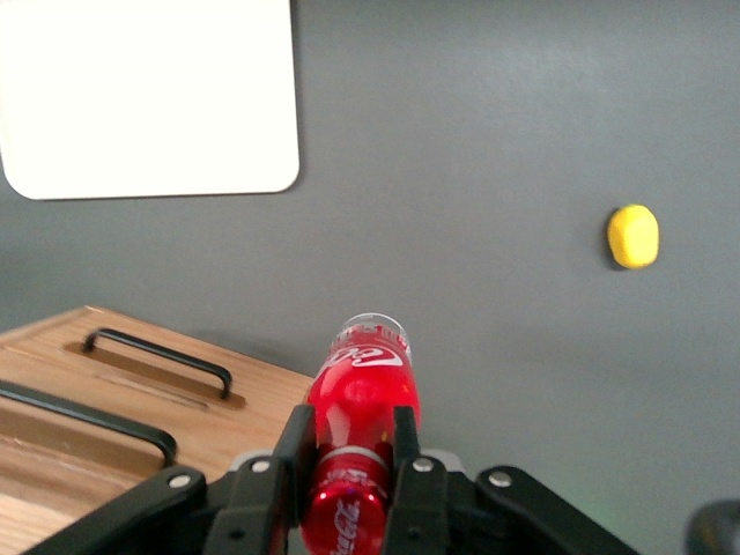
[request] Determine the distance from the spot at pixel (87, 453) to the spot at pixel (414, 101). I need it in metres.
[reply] 0.497 metres
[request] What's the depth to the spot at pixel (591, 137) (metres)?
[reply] 0.562 metres
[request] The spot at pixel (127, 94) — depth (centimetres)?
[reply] 55.5 centimetres
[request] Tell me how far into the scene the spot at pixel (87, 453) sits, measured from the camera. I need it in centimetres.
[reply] 34.2 centimetres
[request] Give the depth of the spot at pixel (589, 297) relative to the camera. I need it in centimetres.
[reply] 60.3 centimetres
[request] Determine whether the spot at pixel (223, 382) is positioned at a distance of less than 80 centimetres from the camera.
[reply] Yes
